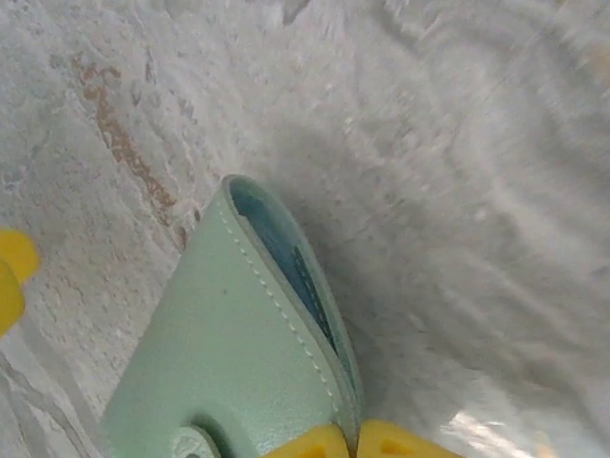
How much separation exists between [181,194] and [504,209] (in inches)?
3.96

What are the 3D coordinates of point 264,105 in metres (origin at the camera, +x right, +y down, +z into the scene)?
(-0.011, -0.034, 0.147)

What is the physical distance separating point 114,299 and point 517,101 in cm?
15.0

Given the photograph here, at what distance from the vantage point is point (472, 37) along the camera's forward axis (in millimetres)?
113

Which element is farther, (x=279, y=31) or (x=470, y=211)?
(x=279, y=31)

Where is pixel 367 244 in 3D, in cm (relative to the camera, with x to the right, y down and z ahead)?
(1.6, 0.4, 13.0)

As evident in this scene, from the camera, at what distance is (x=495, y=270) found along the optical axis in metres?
0.112

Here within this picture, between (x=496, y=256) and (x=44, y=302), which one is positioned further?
(x=44, y=302)

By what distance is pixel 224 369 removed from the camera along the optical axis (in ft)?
0.378

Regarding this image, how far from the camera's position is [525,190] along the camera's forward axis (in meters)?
0.108

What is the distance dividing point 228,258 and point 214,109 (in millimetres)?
62

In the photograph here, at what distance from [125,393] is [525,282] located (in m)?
0.119

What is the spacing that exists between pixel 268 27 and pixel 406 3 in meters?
0.041

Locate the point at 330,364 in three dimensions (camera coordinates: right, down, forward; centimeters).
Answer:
(0.5, 2.4, 9.2)

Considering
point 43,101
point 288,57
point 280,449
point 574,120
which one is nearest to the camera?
point 280,449

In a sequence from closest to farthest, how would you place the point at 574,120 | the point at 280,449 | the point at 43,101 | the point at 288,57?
the point at 280,449, the point at 574,120, the point at 288,57, the point at 43,101

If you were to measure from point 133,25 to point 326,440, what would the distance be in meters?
0.149

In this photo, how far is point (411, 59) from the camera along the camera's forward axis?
12.1 centimetres

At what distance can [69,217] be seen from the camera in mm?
203

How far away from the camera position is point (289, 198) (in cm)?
14.3

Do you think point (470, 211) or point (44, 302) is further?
point (44, 302)

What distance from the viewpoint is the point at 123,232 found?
18.5 centimetres

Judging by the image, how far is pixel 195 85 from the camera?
16.1cm
